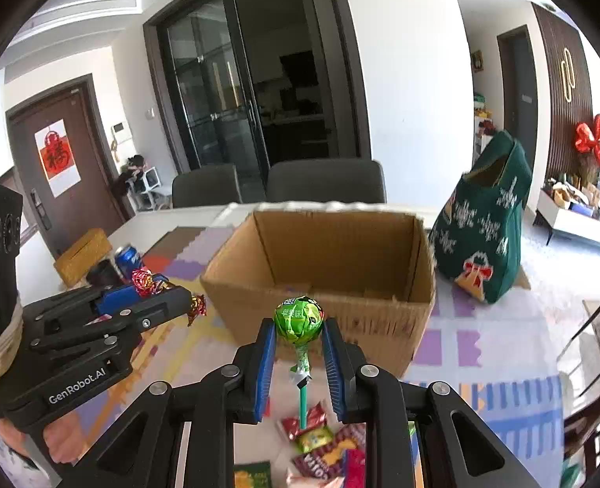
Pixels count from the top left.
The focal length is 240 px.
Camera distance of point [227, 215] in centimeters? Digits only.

74.3

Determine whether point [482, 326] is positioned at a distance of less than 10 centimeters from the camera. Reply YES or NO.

NO

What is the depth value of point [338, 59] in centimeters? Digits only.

114.1

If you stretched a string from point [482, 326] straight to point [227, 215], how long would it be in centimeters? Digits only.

72.3

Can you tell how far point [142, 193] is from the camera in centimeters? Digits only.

182.9

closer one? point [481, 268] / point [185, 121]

point [481, 268]

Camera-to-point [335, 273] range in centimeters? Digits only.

36.5

